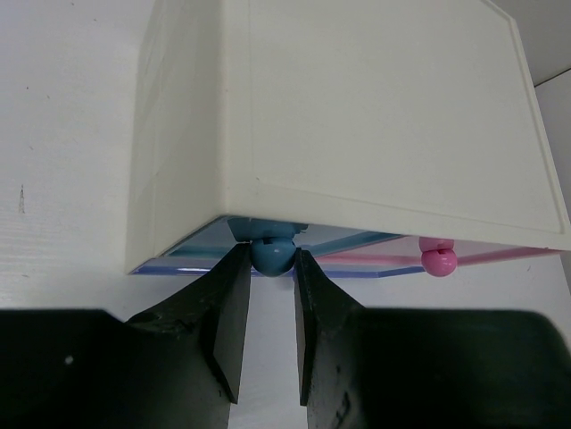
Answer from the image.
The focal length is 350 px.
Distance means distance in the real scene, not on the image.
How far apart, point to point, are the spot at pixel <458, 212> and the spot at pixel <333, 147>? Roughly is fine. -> Somewhere around 7 centimetres.
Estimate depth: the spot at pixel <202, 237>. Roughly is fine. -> Estimated at 12 centimetres.
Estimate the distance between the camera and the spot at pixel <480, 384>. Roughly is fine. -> The camera is 3 centimetres from the spot at pixel <480, 384>.
